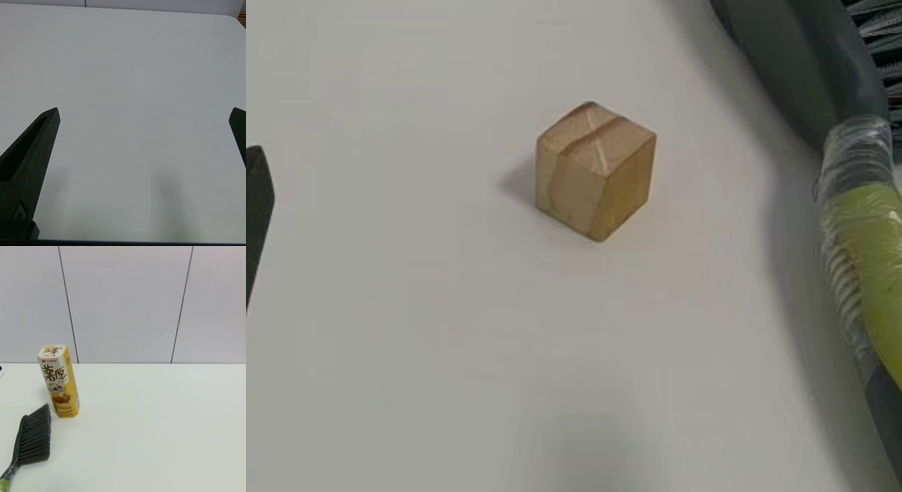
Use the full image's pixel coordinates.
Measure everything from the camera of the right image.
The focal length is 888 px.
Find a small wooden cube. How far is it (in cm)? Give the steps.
Location: (597, 169)
Opposite edges: (564, 224), (619, 114)
Apparent span = √((619 - 564)² + (224 - 114)²) = 123 px
True span ≈ 3.5 cm
Distance = focal length · true span / apparent span = 888 · 3.5 / 123 = 25.3 cm
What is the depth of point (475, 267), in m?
0.245
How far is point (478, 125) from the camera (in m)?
0.292
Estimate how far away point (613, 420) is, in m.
0.210
